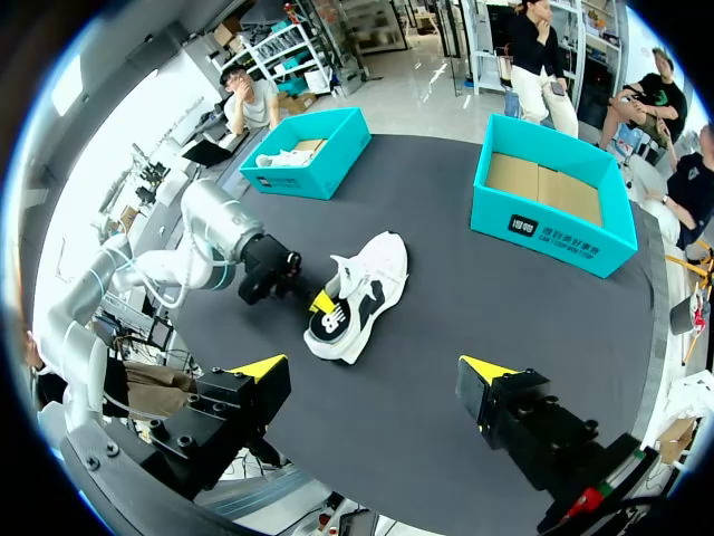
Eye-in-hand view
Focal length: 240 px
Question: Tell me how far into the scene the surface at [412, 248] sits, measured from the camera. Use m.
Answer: 0.51 m

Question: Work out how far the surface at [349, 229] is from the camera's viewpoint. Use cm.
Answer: 58 cm

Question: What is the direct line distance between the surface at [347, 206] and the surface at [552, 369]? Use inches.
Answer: 25 in

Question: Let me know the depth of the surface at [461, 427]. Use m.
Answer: 0.34 m

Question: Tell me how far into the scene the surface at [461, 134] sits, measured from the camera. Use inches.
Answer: 68 in

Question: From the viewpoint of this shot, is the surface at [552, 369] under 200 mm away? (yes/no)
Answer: no

